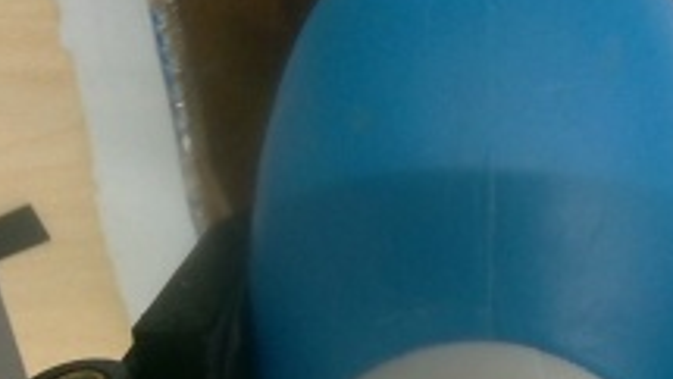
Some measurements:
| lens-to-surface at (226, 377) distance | 7.7 centimeters |
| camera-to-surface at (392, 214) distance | 7.2 centimeters |
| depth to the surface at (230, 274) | 8.8 centimeters |
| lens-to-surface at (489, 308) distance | 6.9 centimeters |
